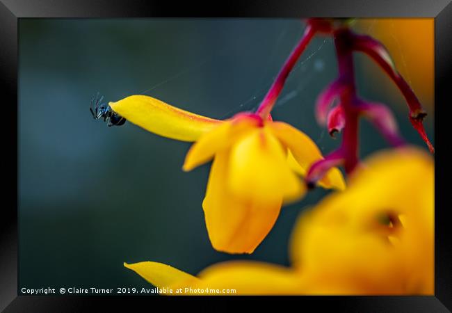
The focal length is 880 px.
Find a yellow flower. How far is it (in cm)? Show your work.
Position in the image: (341, 240)
Opposite edges: (166, 292), (433, 204)
Span in the image = √((433 - 166)² + (292 - 204)²) = 281 px
Actual span ≈ 1.4 cm
Depth = focal length × actual span / span in the image = 880 × 1.4 / 281 = 4.4 cm
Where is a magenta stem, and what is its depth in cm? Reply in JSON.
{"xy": [348, 101], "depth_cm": 4.9}
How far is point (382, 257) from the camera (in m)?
0.045
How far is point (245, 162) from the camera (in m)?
0.049
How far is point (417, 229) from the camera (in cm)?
4.4
